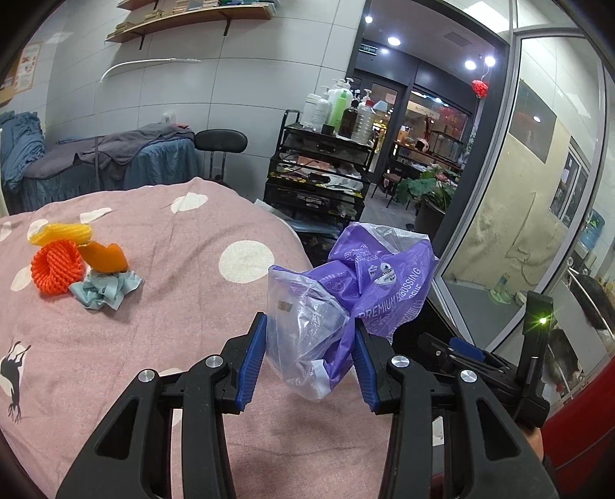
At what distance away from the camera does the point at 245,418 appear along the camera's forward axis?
13.1 centimetres

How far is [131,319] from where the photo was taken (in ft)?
0.672

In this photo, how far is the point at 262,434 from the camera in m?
0.123

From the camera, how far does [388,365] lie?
0.241 feet

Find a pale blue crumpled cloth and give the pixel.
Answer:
(103,289)

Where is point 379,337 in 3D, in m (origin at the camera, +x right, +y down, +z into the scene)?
(0.031, 0.034, 0.094)

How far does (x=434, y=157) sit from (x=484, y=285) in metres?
2.911

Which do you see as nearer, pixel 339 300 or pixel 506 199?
pixel 339 300

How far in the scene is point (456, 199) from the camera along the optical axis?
139.5 cm

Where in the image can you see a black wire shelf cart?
(318, 173)

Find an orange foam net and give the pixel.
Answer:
(56, 266)

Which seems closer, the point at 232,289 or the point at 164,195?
the point at 232,289

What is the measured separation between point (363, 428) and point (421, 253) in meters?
0.137

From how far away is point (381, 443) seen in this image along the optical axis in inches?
5.32

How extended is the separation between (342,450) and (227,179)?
1.471 meters

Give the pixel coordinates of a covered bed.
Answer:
[96, 164]

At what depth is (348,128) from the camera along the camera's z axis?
0.797 m

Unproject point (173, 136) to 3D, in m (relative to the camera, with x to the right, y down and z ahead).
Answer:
(-0.666, -0.601, 0.916)

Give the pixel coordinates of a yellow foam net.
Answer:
[62,233]

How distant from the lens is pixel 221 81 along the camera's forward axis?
3.312ft

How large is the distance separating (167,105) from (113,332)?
5.042 ft

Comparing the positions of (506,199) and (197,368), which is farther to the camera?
(506,199)

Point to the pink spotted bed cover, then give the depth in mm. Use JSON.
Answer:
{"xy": [161, 314], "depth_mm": 221}
